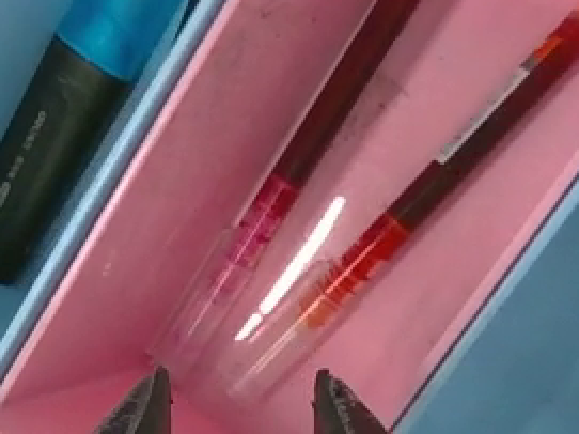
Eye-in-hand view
1. Between the surface at x=218, y=197 and the surface at x=167, y=78, how far is it (centimeters)?
5.6
2. Depth to the surface at x=218, y=197, please. Report lengths in centimeters.
21.8
3. For the surface at x=80, y=1 and the surface at x=167, y=78, whose distance to the camera is larger?
surface at x=80, y=1
4. Depth estimate for the surface at x=18, y=165, please. Report lengths in centimeters.
24.2
